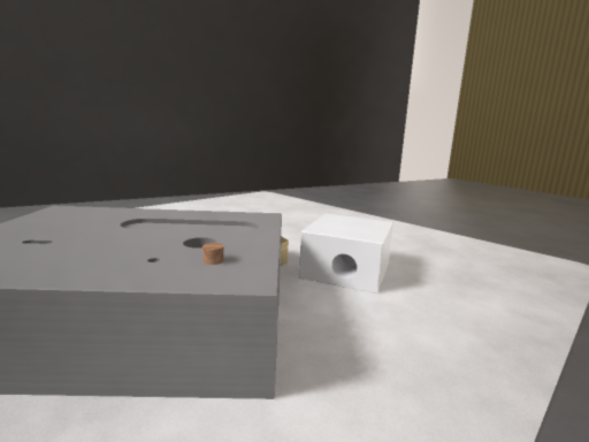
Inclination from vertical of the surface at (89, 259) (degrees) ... 90
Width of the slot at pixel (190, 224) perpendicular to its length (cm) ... 2.6
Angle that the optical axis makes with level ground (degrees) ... 15
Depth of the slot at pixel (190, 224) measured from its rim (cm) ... 0.3
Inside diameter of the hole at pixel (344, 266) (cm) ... 1.9
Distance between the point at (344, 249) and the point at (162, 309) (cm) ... 14.9
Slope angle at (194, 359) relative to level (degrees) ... 90
